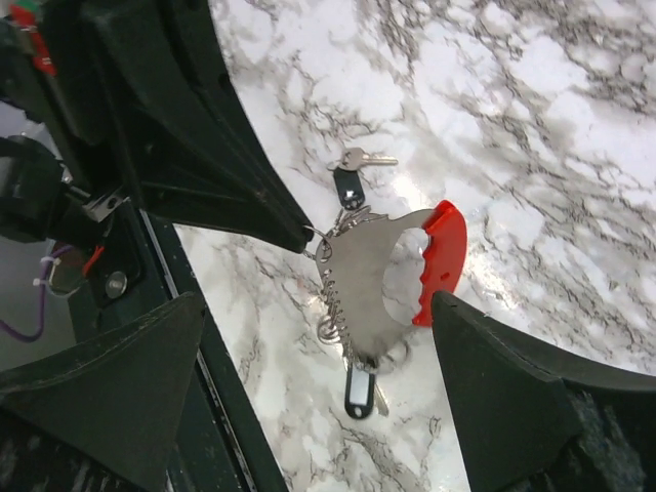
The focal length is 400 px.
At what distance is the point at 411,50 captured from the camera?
14.77 inches

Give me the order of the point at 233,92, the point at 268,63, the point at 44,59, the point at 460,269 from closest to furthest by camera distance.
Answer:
the point at 44,59 < the point at 233,92 < the point at 460,269 < the point at 268,63

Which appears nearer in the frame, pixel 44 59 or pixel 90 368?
pixel 90 368

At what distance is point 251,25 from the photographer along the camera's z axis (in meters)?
0.477

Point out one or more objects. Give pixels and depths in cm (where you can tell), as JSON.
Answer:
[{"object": "keys", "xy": [352, 182], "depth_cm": 35.7}, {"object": "keyring", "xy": [374, 277]}]

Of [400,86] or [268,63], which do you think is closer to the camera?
[400,86]

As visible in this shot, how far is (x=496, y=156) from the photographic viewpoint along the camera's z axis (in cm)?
31.5

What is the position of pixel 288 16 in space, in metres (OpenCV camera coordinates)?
(-0.048, -0.264, 0.456)

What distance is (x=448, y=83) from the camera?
13.78 inches

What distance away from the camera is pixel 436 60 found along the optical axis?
1.187ft

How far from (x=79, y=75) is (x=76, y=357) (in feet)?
0.314

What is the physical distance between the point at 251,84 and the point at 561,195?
334 mm

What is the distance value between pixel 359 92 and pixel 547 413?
0.364m

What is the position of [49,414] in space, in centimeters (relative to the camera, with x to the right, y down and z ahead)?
(-4.9, 2.9, 6.9)

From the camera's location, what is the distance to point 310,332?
33.6cm

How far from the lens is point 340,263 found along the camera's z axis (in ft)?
0.665

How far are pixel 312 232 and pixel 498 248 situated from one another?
166 millimetres

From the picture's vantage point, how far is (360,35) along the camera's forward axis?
0.406m
